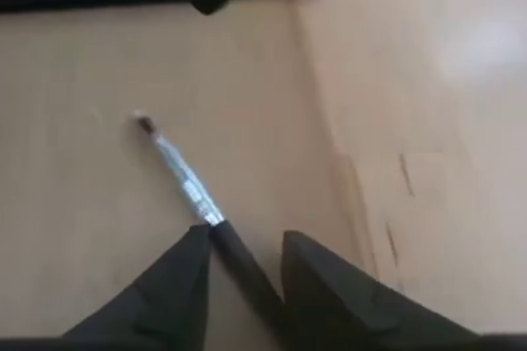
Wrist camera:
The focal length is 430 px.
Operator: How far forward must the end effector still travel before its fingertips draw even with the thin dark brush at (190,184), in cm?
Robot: 1.6
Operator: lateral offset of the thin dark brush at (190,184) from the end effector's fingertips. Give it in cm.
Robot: left by 1.5
